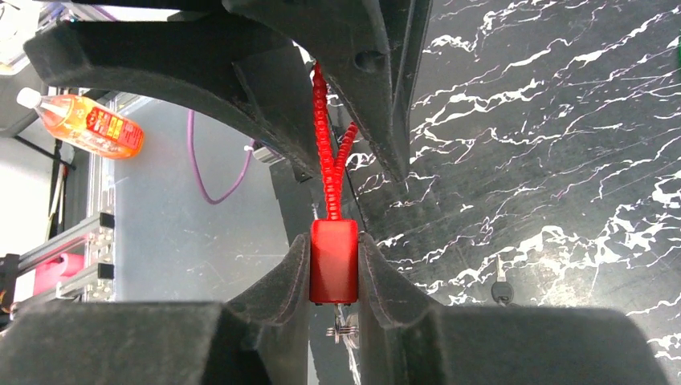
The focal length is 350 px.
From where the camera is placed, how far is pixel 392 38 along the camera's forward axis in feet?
0.400

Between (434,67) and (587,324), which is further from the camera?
(434,67)

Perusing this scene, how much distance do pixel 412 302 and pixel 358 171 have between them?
17.47 inches

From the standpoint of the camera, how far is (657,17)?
0.415 m

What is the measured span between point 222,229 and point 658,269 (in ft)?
1.875

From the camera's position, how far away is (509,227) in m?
0.411

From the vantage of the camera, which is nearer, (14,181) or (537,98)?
(537,98)

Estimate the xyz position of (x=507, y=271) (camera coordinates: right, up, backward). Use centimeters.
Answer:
(19.2, -8.7, -39.8)

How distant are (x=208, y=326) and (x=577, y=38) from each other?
0.565 meters

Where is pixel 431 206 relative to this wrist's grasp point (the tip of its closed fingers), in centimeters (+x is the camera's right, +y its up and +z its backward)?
(12.6, 0.4, -30.7)

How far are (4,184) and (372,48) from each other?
2666 mm

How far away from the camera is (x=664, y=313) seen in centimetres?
33.3

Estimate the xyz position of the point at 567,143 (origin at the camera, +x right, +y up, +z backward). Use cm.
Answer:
(27.1, 6.3, -41.3)

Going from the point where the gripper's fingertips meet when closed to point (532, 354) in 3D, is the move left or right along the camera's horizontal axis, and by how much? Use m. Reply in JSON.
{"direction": "right", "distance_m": 0.025}

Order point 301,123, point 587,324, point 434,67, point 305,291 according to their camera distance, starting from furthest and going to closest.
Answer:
point 434,67 > point 301,123 > point 305,291 > point 587,324

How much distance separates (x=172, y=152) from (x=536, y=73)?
652mm

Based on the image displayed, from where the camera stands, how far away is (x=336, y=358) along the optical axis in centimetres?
44.6

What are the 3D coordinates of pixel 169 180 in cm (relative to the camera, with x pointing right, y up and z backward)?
(-33.9, 3.2, -68.2)

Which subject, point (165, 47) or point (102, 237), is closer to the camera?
point (165, 47)

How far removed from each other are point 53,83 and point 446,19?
0.562 metres

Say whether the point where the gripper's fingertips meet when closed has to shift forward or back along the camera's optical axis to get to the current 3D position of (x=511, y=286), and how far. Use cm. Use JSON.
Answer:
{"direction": "forward", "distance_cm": 23.9}

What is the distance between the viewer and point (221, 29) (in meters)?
0.114

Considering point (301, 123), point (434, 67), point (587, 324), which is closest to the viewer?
point (587, 324)

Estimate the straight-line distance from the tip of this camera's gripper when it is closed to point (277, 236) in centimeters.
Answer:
40.2

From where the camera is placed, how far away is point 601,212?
0.378 meters

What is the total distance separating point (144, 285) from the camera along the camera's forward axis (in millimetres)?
624

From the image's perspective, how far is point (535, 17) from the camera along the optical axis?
47.7 centimetres
